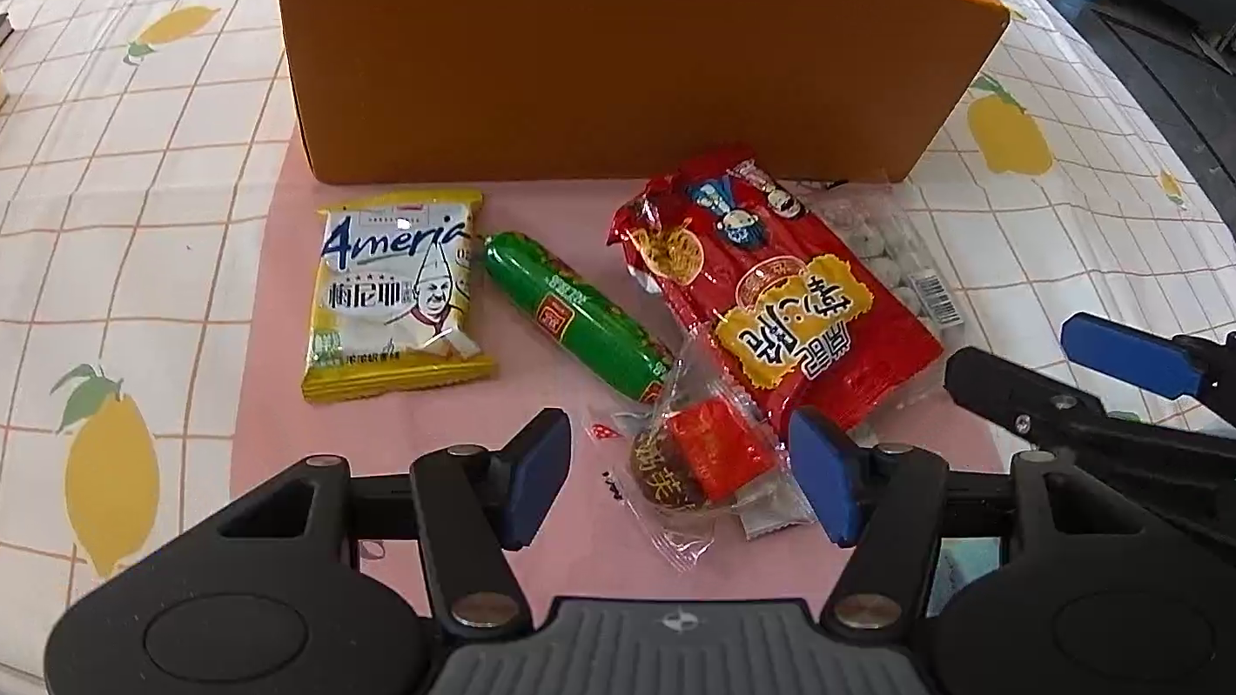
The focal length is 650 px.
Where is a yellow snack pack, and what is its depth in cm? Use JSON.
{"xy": [393, 261], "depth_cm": 21.5}
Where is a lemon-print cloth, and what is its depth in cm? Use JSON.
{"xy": [132, 155], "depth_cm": 22.5}
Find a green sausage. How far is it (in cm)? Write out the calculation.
Position in the image: (562, 304)
Endpoints: (555, 337), (596, 290)
Size in the image = √((596 − 555)² + (337 − 290)²) = 62 px
True size ≈ 2.1 cm
Depth = focal length × true size ÷ size in the image = 650 × 2.1 ÷ 62 = 22.0 cm
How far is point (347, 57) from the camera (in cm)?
19.9
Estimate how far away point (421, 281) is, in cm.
21.2
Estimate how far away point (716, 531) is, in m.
0.20
